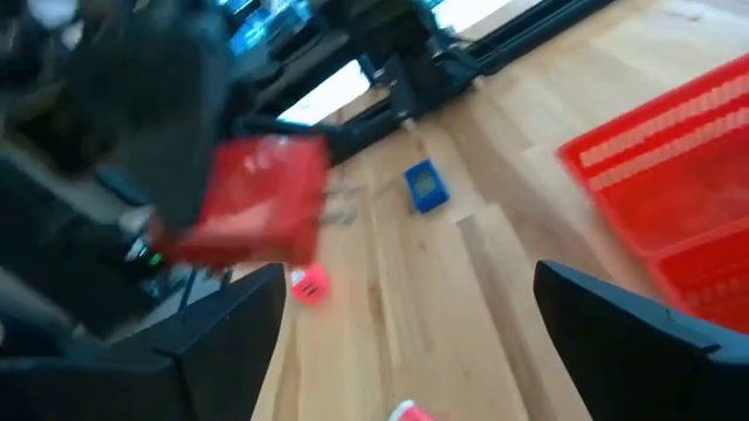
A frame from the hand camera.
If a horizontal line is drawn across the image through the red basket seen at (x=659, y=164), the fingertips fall below it.
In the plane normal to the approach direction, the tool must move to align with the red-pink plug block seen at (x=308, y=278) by 9 centimeters left and 15 centimeters down.
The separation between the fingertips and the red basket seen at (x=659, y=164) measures 27 centimeters.
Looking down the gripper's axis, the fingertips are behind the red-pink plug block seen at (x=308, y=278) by 24 centimeters.
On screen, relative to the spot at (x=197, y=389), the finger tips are higher.
